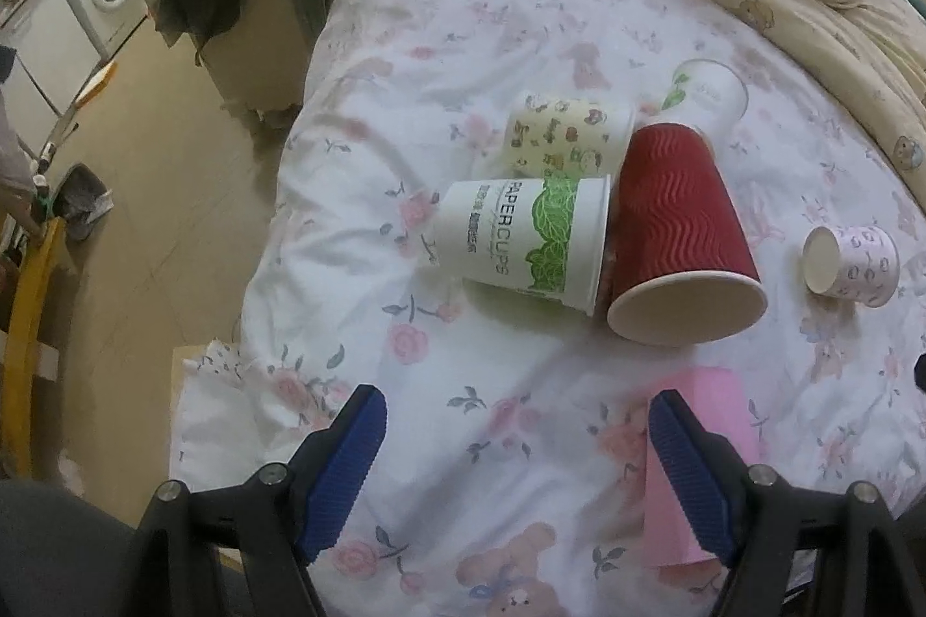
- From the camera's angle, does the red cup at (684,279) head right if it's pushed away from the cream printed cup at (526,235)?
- yes
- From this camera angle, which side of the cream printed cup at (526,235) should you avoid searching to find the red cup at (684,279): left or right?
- left
